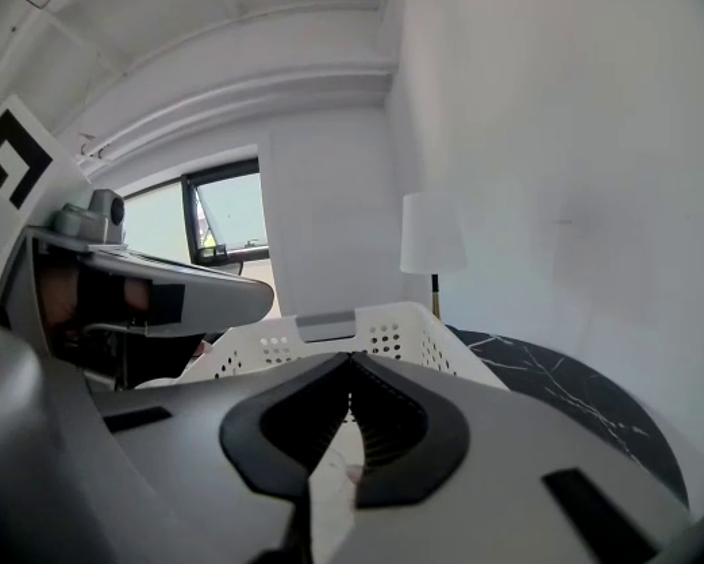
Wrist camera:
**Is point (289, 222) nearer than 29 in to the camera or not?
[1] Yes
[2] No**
[2]

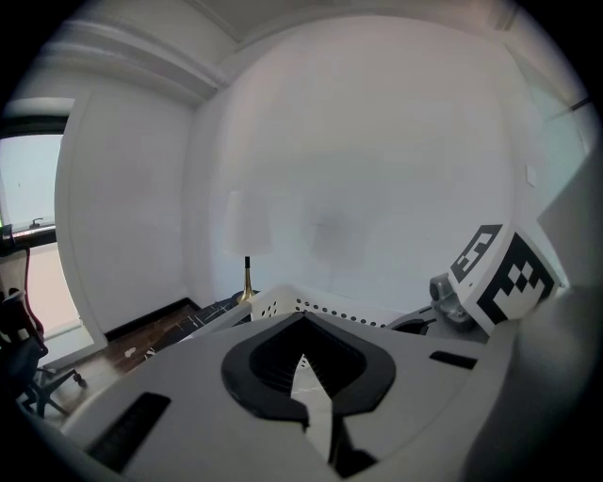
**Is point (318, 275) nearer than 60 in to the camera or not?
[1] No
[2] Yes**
[2]

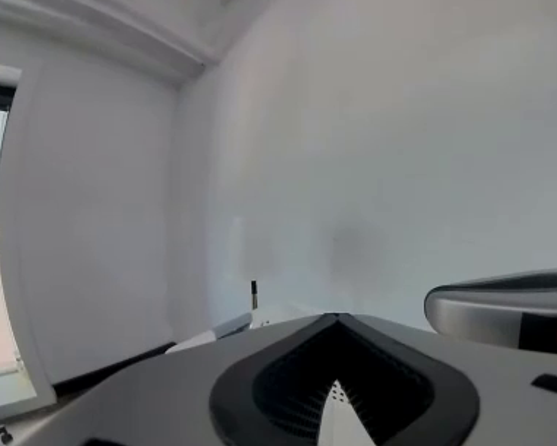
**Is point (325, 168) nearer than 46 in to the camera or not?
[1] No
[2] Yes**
[2]

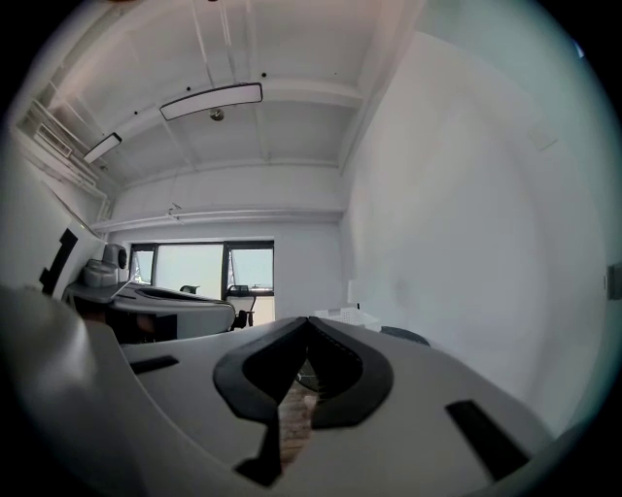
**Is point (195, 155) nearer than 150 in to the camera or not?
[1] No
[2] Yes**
[2]

